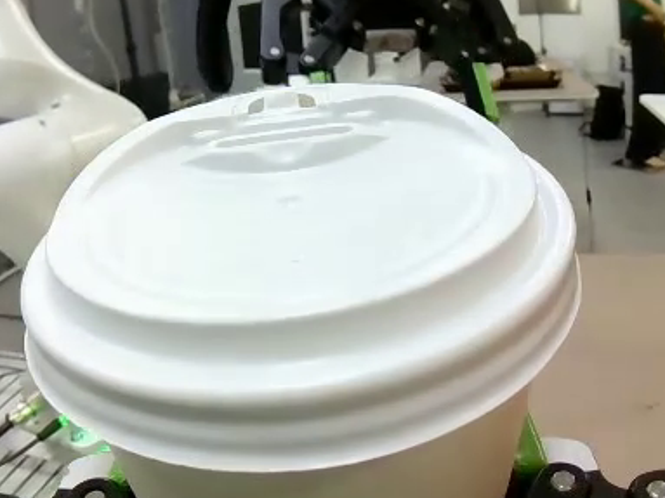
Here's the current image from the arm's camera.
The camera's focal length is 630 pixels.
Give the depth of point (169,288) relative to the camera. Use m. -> 0.073 m
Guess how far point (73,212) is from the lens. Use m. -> 0.089 m
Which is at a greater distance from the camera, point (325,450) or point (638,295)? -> point (638,295)
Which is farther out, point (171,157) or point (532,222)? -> point (171,157)
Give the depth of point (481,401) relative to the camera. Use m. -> 0.071 m
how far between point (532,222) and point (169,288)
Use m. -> 0.046 m
